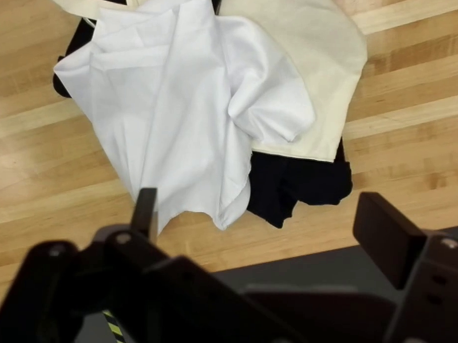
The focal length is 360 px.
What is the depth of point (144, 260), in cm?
10.2
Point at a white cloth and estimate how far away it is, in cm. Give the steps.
Location: (182, 82)
Edge pixels: (122, 10), (247, 177)
Size in pixels = sqrt((247 - 122)**2 + (177 - 10)**2) = 209 px
Physical size ~ 22.3 cm
Depth = focal length * physical size / size in pixels = 360 * 22.3 / 209 = 38.4 cm
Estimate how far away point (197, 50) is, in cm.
35.2
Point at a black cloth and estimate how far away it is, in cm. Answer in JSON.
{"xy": [289, 180], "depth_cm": 46.8}
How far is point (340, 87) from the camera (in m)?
0.433
